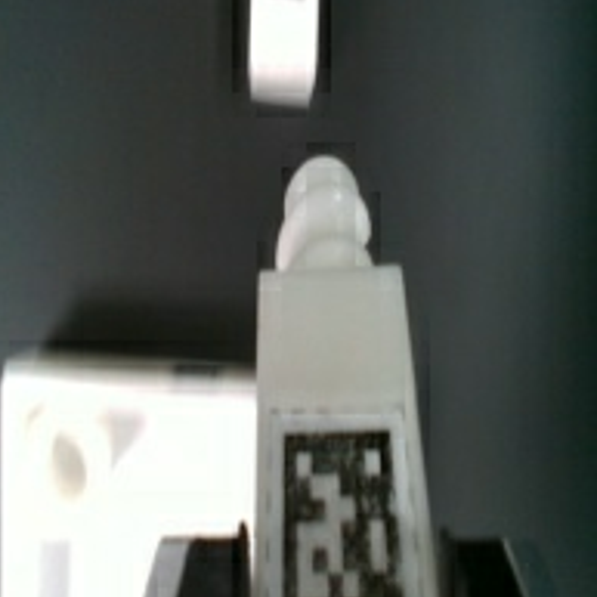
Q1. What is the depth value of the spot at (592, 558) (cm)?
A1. roughly 26.3 cm

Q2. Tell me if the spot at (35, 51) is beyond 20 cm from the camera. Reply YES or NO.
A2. YES

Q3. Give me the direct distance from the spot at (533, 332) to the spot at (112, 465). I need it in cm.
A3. roughly 21.9 cm

